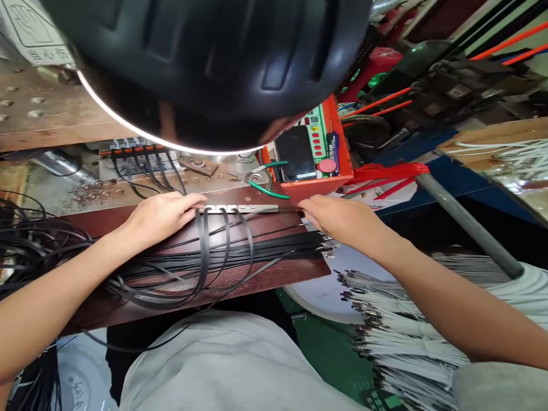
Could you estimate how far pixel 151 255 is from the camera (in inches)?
9.37

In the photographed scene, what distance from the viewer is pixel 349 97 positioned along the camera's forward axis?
5.471 ft

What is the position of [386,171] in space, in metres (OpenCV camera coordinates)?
(0.239, -0.102, 0.501)

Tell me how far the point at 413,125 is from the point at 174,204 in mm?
775

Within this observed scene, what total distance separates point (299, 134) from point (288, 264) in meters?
0.362

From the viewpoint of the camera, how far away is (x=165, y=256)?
246 mm

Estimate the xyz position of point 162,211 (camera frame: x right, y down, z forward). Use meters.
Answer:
(-0.131, 0.010, 0.187)

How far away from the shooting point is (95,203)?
0.245 metres

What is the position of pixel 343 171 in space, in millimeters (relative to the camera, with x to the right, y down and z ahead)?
(157, -107, 503)

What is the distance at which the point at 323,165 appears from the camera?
1.516 ft

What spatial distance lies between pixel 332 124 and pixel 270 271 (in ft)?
1.490

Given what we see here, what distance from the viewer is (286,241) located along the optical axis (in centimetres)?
32.0

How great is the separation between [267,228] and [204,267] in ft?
0.520

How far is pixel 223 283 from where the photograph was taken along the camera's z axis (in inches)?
10.22

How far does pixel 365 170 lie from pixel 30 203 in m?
0.716

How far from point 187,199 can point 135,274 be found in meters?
0.169

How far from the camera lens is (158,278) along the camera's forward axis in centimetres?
23.0

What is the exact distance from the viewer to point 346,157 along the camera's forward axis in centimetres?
48.5
